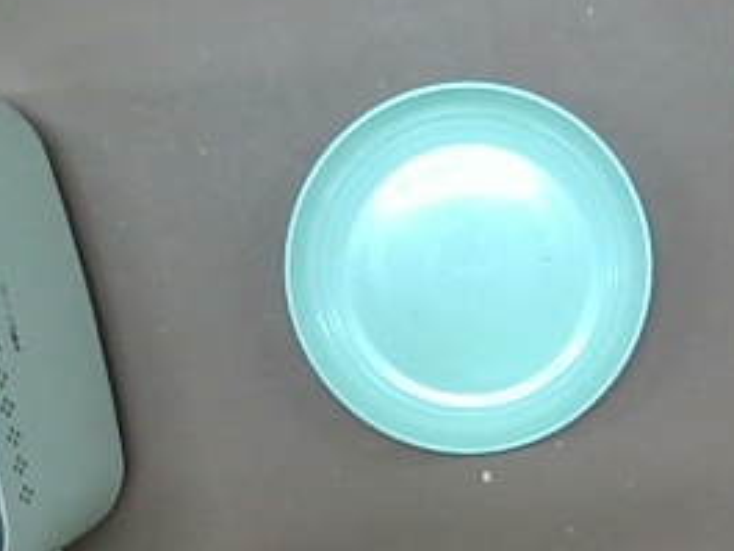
<question>How far back from the lens is point (x=184, y=505) in centimetres? Answer in a sentence.</question>
<answer>The camera is 62.8 cm from point (x=184, y=505).</answer>
<question>Camera-to-point (x=632, y=350) range in centimetres? Answer in a sentence.</question>
<answer>It's about 59.9 cm away.</answer>
<question>Tell me how far into the scene point (x=336, y=380) sits, measured from the camera. (in centimetres) Tell me briefly.</question>
<answer>59.7 cm or so.</answer>
<question>Estimate the distance between the camera and point (x=472, y=142). (in centimetres) Tell me briefly.</question>
<answer>Somewhere near 59.2 cm.</answer>
<question>What distance is point (x=95, y=247) from the camera at in centimetres? Tell me briefly.</question>
<answer>Approximately 62.8 cm.</answer>
<question>Give the depth of point (x=54, y=106) relative to the camera. (in centimetres) Answer in a sentence.</question>
<answer>It's about 62.9 cm away.</answer>
